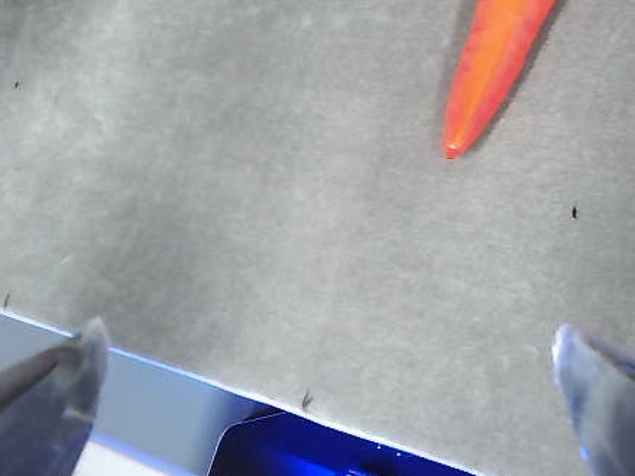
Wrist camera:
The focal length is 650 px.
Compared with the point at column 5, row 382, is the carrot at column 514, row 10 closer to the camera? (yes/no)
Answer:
No
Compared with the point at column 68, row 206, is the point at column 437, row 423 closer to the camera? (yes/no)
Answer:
Yes
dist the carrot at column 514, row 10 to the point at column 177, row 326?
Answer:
Roughly 24.6 cm
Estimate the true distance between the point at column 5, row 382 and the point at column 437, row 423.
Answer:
Roughly 24.0 cm
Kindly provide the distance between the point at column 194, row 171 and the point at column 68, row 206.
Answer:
Roughly 9.3 cm
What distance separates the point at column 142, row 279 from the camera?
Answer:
Roughly 39.2 cm
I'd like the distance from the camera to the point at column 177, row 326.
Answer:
Roughly 37.5 cm
